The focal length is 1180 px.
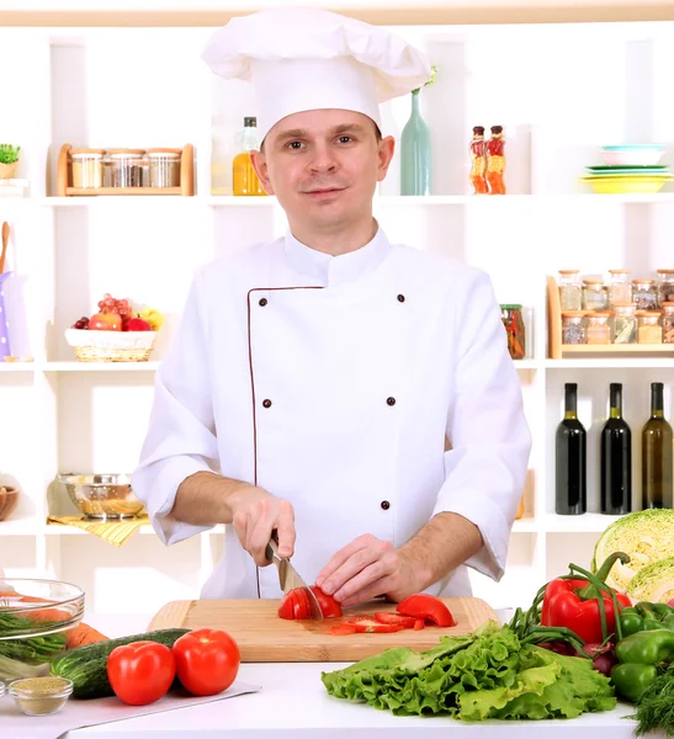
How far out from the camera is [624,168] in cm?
389

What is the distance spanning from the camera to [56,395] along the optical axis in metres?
4.11

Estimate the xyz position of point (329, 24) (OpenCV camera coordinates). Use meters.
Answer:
(-0.01, -0.59, 2.00)

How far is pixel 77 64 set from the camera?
4105 millimetres

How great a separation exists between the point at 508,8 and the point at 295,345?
2.33m

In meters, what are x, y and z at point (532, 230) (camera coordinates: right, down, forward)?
(0.66, -0.47, 3.97)

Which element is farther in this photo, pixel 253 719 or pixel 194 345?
pixel 194 345

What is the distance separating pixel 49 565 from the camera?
3998 millimetres

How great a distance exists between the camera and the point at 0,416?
13.5 feet

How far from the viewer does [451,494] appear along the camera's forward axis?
1989 millimetres

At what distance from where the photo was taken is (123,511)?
3.88m

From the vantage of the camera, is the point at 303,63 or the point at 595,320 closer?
the point at 303,63

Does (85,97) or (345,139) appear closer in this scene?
(345,139)

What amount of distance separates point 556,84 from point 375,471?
2.42 metres

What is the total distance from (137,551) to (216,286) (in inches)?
85.7

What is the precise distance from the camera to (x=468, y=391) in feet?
7.02

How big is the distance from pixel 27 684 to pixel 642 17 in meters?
3.53

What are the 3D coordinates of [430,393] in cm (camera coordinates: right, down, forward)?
(17, 4, 214)

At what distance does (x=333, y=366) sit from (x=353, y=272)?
182 millimetres

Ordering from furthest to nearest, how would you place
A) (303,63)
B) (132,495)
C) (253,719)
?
(132,495), (303,63), (253,719)

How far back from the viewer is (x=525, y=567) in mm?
4184

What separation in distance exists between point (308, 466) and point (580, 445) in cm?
205

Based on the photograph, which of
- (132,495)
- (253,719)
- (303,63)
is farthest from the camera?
(132,495)
